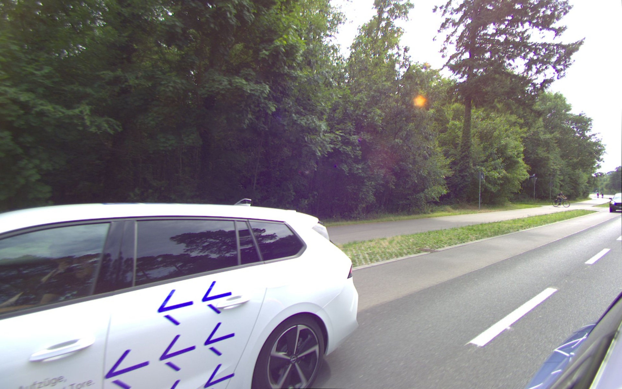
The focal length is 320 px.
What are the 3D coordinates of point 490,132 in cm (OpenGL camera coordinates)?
(1889, 580, -3303)

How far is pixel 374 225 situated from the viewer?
13.8 meters

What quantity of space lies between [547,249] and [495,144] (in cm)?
2972

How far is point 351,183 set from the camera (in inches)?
609

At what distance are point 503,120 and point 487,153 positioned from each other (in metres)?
8.18

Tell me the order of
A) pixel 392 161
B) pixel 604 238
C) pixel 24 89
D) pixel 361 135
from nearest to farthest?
pixel 24 89 < pixel 604 238 < pixel 361 135 < pixel 392 161

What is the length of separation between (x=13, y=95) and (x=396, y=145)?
14993mm

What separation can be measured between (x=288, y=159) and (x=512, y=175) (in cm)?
2725

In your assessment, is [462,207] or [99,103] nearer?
[99,103]

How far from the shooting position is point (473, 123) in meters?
34.1

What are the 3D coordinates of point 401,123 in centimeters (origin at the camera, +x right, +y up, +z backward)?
(489, 334, -1662)

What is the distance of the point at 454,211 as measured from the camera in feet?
73.3

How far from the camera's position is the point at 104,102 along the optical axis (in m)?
8.43

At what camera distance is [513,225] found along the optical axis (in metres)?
14.8

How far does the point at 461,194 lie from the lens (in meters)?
28.3

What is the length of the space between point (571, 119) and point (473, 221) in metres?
56.8

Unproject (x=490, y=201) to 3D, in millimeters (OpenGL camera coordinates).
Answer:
(19367, -1103, -33845)

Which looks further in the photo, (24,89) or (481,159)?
(481,159)

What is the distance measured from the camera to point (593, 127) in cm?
5716

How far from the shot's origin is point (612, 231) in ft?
41.8

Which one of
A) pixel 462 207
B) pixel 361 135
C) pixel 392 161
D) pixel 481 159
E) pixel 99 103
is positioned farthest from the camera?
pixel 481 159

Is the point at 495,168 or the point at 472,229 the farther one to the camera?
the point at 495,168

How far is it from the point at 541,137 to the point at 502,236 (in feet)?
155
